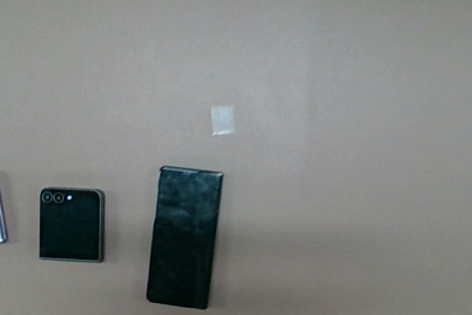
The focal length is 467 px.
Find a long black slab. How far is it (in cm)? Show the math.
Position in the image: (186, 237)
Opposite edges: (176, 306), (191, 168)
Span in the image = √((191 − 176)² + (306 − 168)²) = 139 px
True span ≈ 15.8 cm
Distance from the camera = focal length × true span ÷ span in the image = 467 × 15.8 ÷ 139 = 53.1 cm
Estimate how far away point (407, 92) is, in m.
0.501
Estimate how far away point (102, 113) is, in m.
0.525
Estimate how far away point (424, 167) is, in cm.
50.8
